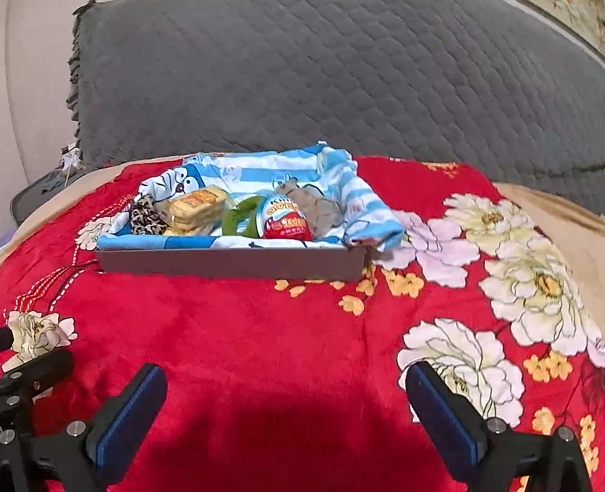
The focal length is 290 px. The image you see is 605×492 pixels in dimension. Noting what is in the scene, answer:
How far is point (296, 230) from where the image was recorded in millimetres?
287

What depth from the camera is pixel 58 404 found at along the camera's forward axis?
0.467 feet

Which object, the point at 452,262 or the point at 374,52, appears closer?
the point at 452,262

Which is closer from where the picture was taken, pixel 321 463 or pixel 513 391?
pixel 321 463

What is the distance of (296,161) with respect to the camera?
0.448 meters

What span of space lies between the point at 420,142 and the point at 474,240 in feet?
1.339

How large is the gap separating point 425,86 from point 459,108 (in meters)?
0.100

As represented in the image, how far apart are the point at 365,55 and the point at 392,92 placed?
10.9cm

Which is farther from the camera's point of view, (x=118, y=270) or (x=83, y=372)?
(x=118, y=270)

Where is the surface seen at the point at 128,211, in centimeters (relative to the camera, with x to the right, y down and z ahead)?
(-23.2, -5.3, 33.8)

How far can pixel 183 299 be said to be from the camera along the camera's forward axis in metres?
0.256

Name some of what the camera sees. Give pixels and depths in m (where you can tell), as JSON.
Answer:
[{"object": "grey quilted headboard cover", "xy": [362, 56], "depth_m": 0.561}, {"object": "red flowered bedspread", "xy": [272, 329], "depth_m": 0.223}, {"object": "blue-and-white striped cartoon cloth", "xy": [244, 167], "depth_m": 0.454}, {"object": "green ring", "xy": [239, 221]}, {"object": "shallow grey box", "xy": [225, 263], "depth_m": 0.274}, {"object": "leopard-print scrunchie", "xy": [147, 221], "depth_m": 0.322}]

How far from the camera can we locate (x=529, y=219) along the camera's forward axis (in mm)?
326

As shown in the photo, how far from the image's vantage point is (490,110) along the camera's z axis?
56.6 cm

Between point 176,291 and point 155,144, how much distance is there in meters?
0.593

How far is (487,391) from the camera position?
0.158 m

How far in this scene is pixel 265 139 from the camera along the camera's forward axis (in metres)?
0.667

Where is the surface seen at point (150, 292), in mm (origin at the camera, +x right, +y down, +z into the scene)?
(-154, 44, 261)
